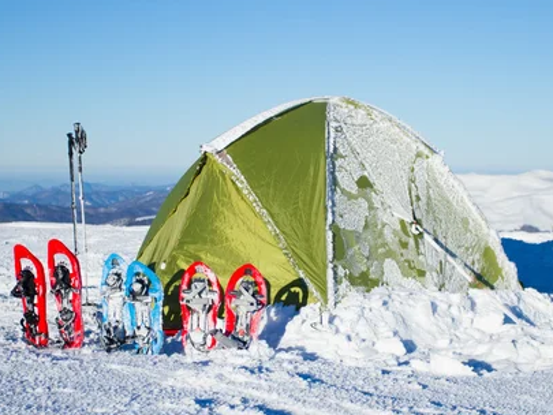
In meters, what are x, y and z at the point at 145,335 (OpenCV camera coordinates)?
(-1.49, 1.46, 7.06)

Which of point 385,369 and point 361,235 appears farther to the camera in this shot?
point 361,235

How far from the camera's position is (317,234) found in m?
8.43

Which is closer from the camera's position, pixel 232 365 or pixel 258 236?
pixel 232 365

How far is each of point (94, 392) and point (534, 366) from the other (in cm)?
461

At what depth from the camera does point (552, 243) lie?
1665 cm

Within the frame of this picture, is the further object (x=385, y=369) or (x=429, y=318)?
(x=429, y=318)

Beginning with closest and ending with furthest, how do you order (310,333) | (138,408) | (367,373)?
1. (138,408)
2. (367,373)
3. (310,333)

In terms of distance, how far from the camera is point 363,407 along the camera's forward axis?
521 centimetres

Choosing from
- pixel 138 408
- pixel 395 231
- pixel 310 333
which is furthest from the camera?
pixel 395 231

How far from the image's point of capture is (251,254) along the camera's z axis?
8.67 meters

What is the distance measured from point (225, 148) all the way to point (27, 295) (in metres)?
3.50

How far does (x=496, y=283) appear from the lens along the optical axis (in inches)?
374

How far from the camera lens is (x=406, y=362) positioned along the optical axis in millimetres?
6704

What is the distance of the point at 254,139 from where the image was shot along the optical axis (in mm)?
9636

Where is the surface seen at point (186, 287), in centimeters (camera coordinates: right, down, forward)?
(-109, 97, 747)

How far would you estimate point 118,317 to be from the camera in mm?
8469

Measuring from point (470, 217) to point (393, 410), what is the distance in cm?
578

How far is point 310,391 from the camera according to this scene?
18.6 feet

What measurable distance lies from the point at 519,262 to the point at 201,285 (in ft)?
31.8

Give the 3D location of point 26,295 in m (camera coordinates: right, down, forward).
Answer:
(-2.93, 1.04, 7.42)

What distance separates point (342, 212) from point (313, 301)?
4.49 feet

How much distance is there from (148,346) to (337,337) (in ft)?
7.22
